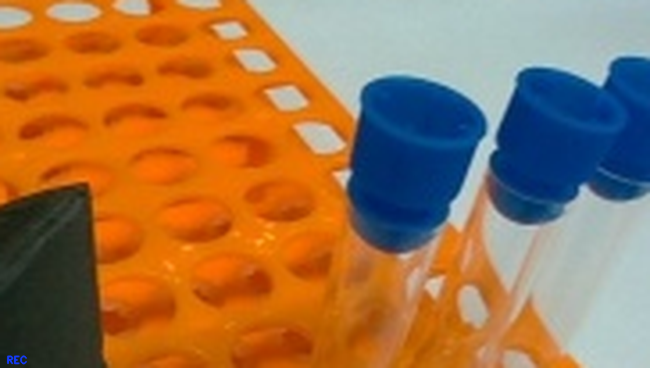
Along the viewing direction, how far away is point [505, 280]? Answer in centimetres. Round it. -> Estimated at 13cm.
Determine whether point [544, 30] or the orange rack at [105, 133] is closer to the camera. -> The orange rack at [105, 133] is closer to the camera.
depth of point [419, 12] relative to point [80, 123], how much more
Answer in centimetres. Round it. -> It's 20cm deeper.
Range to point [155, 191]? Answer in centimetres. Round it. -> The camera is 19cm from point [155, 191].
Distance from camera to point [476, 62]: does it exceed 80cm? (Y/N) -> N
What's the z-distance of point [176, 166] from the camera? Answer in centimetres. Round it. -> It's about 21cm away.
